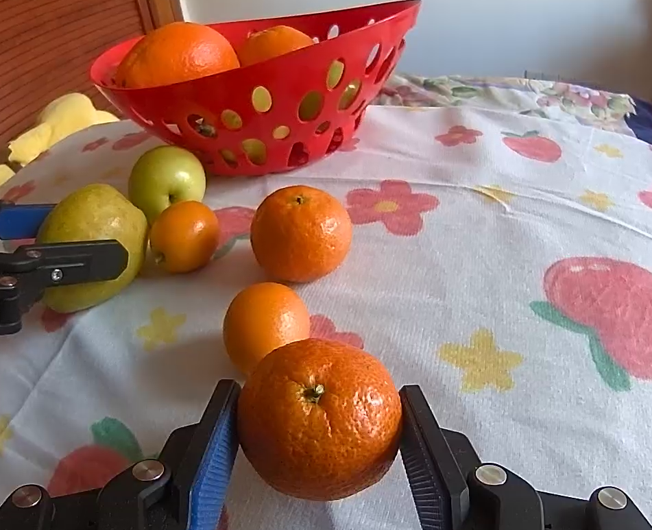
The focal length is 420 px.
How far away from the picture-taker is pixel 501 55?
1.74 meters

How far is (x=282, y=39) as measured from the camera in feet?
0.96

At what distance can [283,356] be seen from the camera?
0.11 metres

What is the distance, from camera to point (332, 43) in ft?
0.63

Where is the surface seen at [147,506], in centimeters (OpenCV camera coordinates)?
(-3.4, 4.5, 6.5)

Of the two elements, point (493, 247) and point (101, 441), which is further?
point (493, 247)

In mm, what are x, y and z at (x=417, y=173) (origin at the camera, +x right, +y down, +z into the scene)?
(59, -60, 268)

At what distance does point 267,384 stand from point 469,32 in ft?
6.87

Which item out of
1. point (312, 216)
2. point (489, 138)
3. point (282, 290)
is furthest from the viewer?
point (489, 138)

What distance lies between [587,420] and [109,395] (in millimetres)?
192

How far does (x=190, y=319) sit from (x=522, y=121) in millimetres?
304

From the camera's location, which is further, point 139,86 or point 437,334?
point 139,86

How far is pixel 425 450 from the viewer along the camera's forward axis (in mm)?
86

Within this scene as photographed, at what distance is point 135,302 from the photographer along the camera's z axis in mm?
202

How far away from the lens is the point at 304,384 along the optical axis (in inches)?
3.85

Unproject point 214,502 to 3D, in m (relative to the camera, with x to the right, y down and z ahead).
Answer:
(-0.024, 0.052, 0.080)

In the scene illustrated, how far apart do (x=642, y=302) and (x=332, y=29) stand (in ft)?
1.10

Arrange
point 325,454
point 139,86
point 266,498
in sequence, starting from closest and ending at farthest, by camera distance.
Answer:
point 325,454 < point 266,498 < point 139,86

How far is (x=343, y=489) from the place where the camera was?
3.74 inches

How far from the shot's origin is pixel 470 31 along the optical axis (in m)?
1.71

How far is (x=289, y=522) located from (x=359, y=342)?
77 millimetres

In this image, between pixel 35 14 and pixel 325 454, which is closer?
pixel 325 454

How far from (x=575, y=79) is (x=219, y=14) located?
1.87 meters
